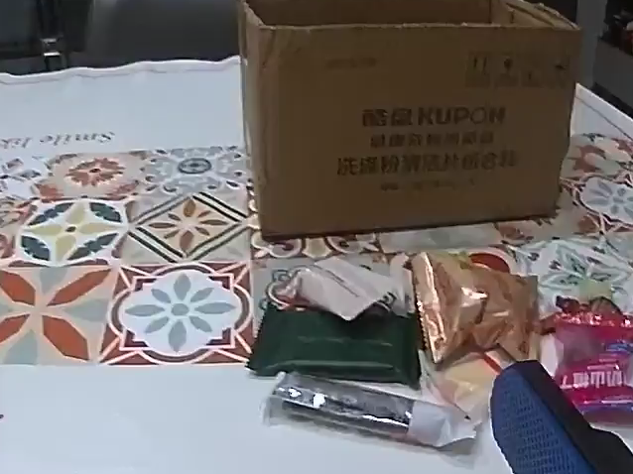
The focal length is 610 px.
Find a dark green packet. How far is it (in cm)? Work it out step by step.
Pixel: (375, 348)
Endpoints: (256, 337), (417, 351)
Size in pixels = sqrt((417 - 256)**2 + (351 - 337)**2) = 162 px
Actual size ~ 9.0 cm
Distance = focal length * actual size / size in pixels = 610 * 9.0 / 162 = 33.9 cm
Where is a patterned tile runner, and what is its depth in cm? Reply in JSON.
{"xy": [72, 259], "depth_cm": 42.6}
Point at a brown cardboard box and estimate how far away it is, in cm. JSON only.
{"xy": [392, 106], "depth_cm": 38.7}
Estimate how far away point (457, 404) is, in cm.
28.1
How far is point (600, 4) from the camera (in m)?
2.352
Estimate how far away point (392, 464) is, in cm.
26.2
